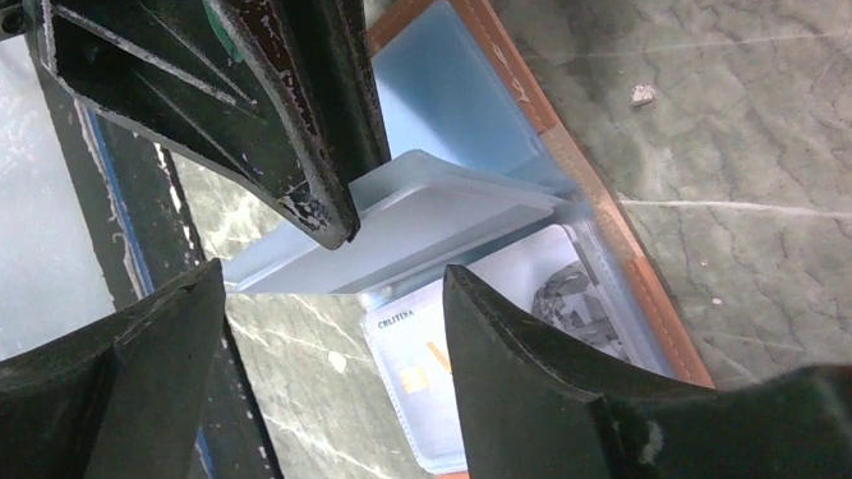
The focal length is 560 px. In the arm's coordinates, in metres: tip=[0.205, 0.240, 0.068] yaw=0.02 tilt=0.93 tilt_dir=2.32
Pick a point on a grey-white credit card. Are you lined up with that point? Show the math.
Grey-white credit card: pixel (432, 385)
Going straight down, the gripper lands at: (396, 253)
Gap right in the image ~ 0.003 m
Gap up in the image ~ -0.052 m
Image right, in the arm's axes = (cos(yaw), sin(yaw)) = (cos(0.02), sin(0.02)) = (1.000, 0.020)
Image up, in the arm's axes = (-sin(yaw), cos(yaw)) = (-0.020, 1.000)
Move = gap right * image right + gap up * image up = 0.003 * (1.000, 0.020) + (-0.052) * (-0.020, 1.000) = (0.004, -0.052) m
New position = tip + move = (0.205, 0.240) + (0.004, -0.052) = (0.209, 0.188) m
Distance to move = sqrt(0.004**2 + (-0.052)**2) = 0.052 m
Lined up (within 0.02 m)? 0.052 >= 0.02, so no
